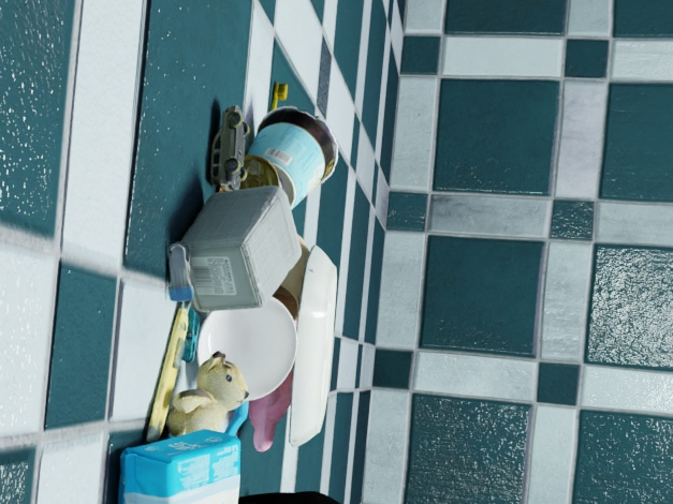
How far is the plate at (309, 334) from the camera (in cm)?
124.7
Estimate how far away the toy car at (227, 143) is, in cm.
106.0
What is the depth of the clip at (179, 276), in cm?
94.3
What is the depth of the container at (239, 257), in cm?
99.9
